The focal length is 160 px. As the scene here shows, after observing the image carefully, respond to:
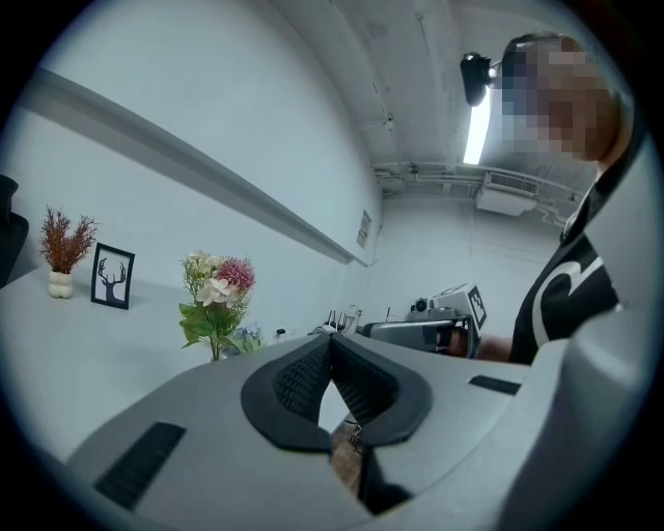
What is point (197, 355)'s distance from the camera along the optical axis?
0.321 metres

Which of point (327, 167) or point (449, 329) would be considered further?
point (327, 167)

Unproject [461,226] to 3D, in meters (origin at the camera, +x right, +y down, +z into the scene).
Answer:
(2.309, -0.624, 2.233)

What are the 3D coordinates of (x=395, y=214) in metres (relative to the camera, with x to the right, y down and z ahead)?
(1.299, -0.941, 2.857)

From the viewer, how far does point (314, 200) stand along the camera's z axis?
4.308 feet

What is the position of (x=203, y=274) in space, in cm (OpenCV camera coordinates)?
(-20.6, 2.0, 21.7)

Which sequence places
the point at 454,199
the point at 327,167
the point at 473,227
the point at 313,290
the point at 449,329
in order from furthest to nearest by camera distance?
the point at 454,199, the point at 473,227, the point at 313,290, the point at 327,167, the point at 449,329

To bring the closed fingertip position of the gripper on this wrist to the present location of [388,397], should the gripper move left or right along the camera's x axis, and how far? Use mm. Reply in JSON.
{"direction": "right", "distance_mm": 21}

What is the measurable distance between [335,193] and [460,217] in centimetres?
238.8

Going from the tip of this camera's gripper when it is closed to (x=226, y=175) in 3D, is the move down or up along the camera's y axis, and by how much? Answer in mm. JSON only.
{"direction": "up", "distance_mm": 564}

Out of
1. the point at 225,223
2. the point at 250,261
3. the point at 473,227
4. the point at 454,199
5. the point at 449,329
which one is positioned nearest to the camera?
the point at 449,329

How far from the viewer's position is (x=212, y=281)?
8.25 inches

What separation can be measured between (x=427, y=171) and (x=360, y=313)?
8.347ft

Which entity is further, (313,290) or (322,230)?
(313,290)

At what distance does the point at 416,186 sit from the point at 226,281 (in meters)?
3.451

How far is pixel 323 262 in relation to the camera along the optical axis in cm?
184.7

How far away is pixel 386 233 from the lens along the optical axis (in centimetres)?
284.6

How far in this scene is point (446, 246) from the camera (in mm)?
2285

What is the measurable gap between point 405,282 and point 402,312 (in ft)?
1.648

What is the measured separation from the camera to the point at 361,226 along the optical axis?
223.5 cm

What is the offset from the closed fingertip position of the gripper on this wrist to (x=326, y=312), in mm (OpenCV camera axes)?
(-51, 649, 1995)

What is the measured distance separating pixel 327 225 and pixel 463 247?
2.355 m

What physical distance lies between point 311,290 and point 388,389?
5.676 feet

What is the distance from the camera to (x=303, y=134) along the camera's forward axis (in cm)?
104.8

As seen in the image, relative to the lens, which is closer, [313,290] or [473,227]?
[313,290]

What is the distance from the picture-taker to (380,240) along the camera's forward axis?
2.871m

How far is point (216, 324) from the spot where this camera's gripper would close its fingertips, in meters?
0.221
